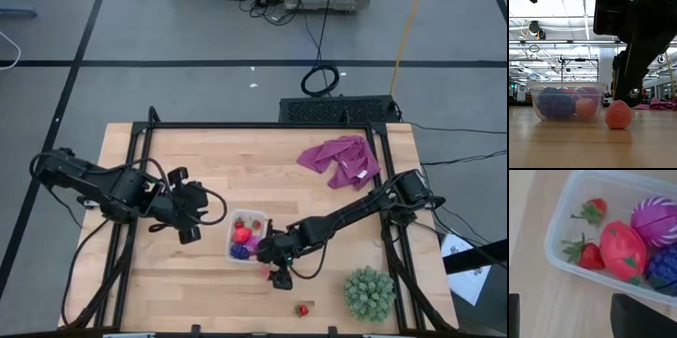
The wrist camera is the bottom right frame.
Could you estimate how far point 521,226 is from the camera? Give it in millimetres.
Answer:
Roughly 387 mm.
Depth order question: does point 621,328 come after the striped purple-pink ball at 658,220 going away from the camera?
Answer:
no
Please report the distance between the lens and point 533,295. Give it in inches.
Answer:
It's about 14.4 in away.
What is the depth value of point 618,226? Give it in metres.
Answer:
Maybe 0.344 m.
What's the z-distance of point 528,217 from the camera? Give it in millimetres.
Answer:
390 mm, roughly.
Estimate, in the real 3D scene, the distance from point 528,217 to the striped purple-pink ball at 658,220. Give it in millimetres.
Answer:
156 mm
